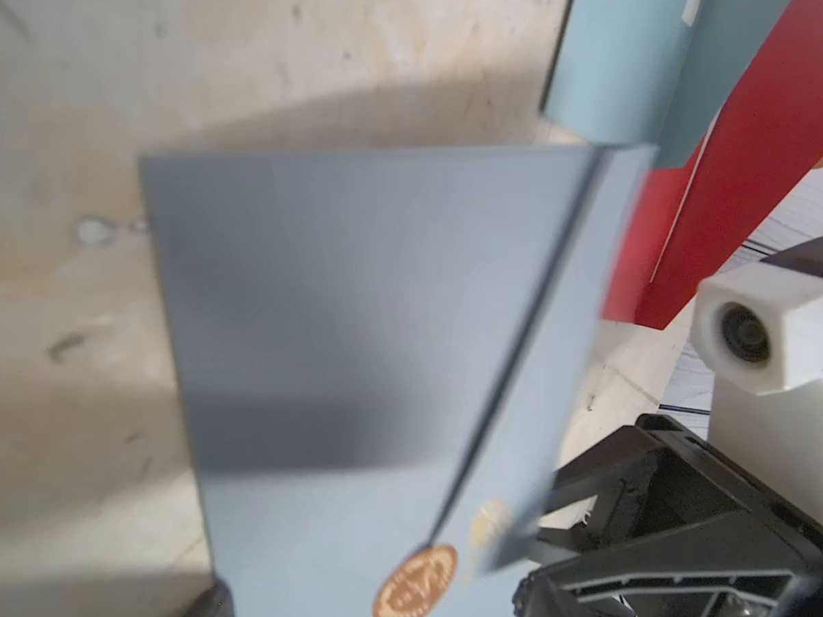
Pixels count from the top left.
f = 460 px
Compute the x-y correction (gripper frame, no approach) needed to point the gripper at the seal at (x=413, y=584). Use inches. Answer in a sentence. Shift 0.5 in right and 1.2 in down.
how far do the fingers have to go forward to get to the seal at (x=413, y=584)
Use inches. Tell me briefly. 1.1 in in the pointing direction.
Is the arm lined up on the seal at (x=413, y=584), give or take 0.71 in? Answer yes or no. no
